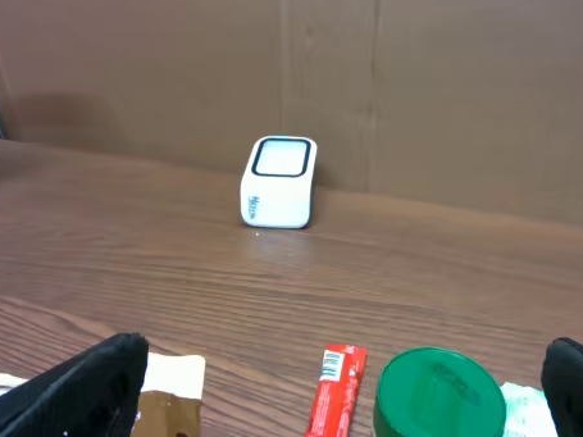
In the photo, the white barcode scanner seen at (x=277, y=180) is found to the left of the gripper.
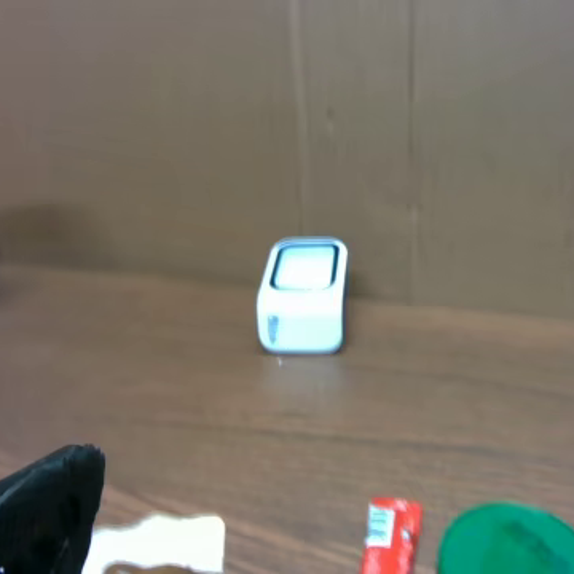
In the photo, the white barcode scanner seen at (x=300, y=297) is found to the left of the gripper.
